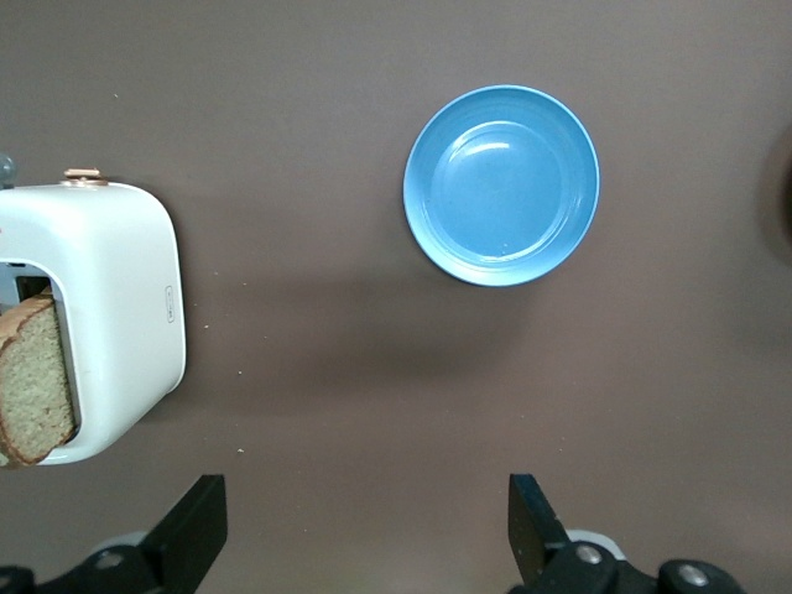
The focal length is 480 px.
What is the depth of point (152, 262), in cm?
44.6
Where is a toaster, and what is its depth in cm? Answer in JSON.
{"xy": [92, 238], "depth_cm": 36.4}
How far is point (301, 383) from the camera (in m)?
0.55
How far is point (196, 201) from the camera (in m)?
0.50
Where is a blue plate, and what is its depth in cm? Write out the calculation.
Location: (501, 176)
Edge pixels: (501, 86), (501, 285)
Size in pixels = 285 − 86 = 199 px
Actual size ≈ 19.7 cm
Depth = focal length × actual size / size in pixels = 480 × 19.7 / 199 = 47.5 cm
